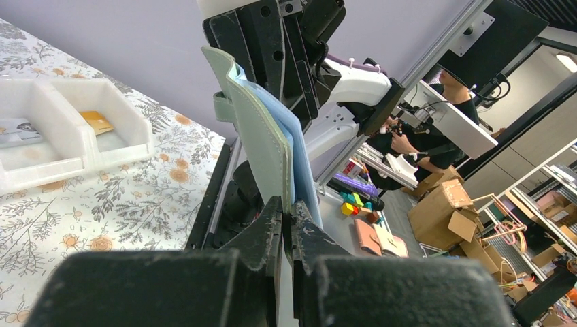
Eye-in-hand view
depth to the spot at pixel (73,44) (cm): 71.4
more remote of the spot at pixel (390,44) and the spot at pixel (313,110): spot at pixel (390,44)
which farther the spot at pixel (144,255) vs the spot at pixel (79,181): spot at pixel (79,181)
